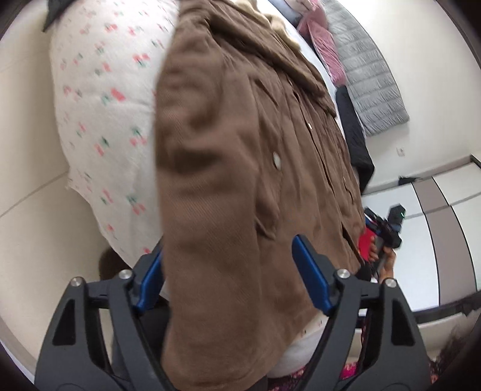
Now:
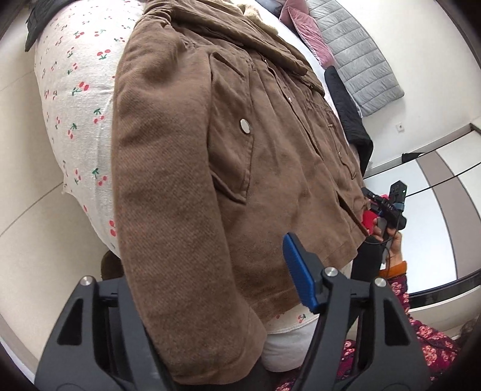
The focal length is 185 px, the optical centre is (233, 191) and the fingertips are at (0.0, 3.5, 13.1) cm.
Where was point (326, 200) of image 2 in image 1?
[332, 232]
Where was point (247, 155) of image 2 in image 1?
[278, 192]
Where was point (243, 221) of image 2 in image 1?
[273, 256]
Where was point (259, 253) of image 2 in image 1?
[284, 283]
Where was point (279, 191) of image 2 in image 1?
[300, 226]
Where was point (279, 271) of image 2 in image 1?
[298, 298]
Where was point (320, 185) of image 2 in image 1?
[329, 218]
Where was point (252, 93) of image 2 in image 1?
[282, 122]
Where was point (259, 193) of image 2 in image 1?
[285, 229]
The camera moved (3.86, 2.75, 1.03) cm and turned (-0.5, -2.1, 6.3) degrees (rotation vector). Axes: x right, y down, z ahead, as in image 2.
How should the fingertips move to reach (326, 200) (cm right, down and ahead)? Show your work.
In image 1: (332, 232)
Lens distortion: too large to triangulate
Estimated depth: about 22.1 cm
Right of the camera: about 12.1 cm
Down from the camera: about 1.2 cm
From the fingertips = (right, down, depth) - fingertips = (12.1, 1.2, 22.1) - (0.0, 3.5, 13.1) = (12.1, -2.3, 9.0) cm
If I closed now, would that point be between the fingertips? no
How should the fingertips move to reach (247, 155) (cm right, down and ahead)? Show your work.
In image 1: (278, 192)
Lens distortion: small
Without the rotation = (278, 192) rotated by (0.5, 2.1, -6.3) degrees = (285, 185)
Shift in x = 285 - 247 = 38 px
Pixels from centre = 285 - 233 = 52 px
Depth = (focal length * move right - pixels from centre * move ahead) / shift = (185 * 3.86 - 52 * 1.03) / 38 = (714.1 - 53.56) / 38 = 660.54 / 38 = 17.4 cm
Right of the camera = (x - centre x) * depth / focal length = (247 - 233) * 17.4 / 185 = 1.3 cm
Down from the camera = (y - centre y) * depth / focal length = (155 - 191) * 17.4 / 185 = -3.4 cm
From the fingertips = (right, down, depth) - fingertips = (1.3, -3.4, 17.4) - (0.0, 3.5, 13.1) = (1.3, -6.9, 4.3) cm
If I closed now, would that point be between the fingertips? no
